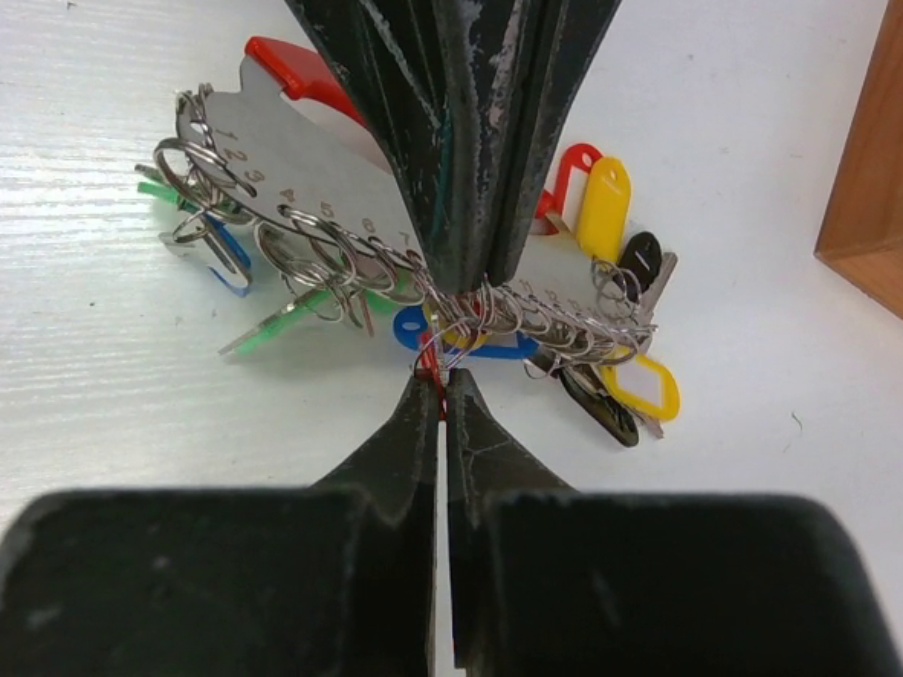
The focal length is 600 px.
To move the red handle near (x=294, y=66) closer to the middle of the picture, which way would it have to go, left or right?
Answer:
right
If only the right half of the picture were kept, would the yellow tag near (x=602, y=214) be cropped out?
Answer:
no
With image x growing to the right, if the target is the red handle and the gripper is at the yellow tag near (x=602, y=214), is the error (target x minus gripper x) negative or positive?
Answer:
negative
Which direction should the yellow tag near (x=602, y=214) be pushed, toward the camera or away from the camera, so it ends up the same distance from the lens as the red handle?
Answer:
toward the camera
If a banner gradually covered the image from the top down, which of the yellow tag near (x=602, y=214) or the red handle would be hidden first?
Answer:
the red handle
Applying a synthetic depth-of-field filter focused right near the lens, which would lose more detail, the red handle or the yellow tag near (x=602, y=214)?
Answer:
the yellow tag
